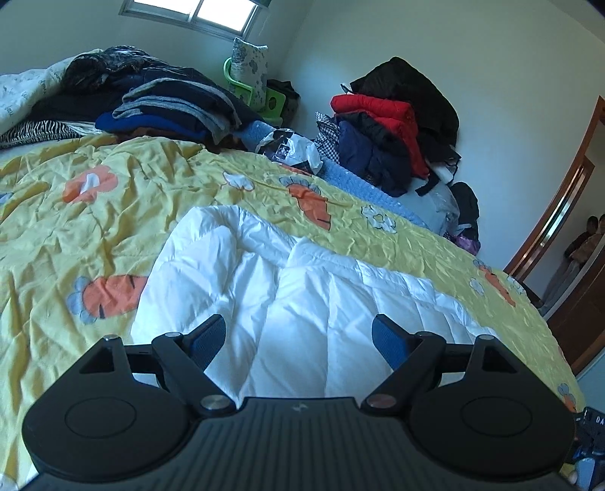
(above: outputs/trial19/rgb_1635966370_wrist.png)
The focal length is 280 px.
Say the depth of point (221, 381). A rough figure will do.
Approximately 6 inches
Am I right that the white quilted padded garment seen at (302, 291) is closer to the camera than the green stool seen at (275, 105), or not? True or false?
True
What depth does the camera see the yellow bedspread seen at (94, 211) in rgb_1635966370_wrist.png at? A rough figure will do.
Approximately 10 inches
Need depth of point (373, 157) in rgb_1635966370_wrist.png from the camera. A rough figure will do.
Approximately 55 inches
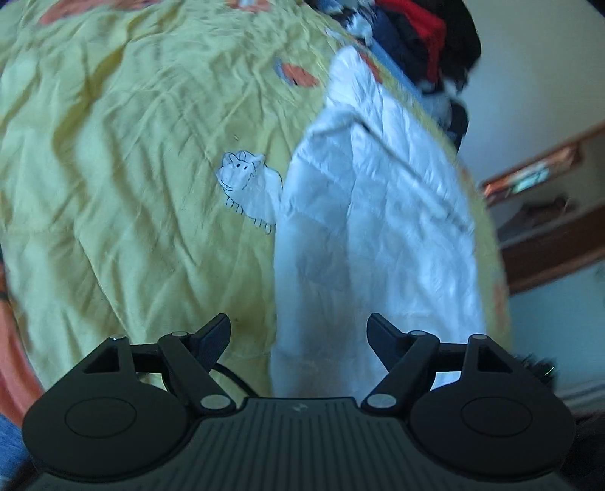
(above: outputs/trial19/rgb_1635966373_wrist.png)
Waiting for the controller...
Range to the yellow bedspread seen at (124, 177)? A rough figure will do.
Approximately 6 inches
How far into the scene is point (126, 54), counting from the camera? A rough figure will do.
Approximately 7 inches
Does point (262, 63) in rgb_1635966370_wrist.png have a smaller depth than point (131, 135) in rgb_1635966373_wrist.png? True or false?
False
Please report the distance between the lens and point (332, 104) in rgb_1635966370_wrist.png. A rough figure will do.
Approximately 65 inches
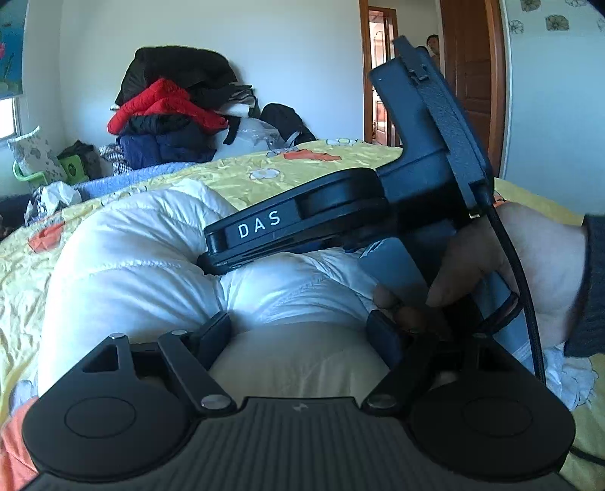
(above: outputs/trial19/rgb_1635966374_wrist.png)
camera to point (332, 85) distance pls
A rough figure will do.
Approximately 68 inches
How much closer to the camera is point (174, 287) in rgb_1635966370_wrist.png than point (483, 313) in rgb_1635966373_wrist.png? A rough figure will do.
15 inches
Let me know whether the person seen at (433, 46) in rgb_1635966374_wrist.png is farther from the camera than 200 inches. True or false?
False
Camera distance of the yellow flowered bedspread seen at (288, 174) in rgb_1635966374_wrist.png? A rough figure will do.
Approximately 20 inches
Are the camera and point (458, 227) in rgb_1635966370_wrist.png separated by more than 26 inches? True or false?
True
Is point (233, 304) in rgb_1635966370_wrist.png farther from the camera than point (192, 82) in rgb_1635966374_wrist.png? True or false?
False
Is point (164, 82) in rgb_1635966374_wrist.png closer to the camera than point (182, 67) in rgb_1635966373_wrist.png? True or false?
False
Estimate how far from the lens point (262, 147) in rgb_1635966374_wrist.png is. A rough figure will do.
Approximately 59 inches
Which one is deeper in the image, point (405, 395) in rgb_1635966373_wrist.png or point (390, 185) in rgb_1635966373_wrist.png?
Point (390, 185) in rgb_1635966373_wrist.png
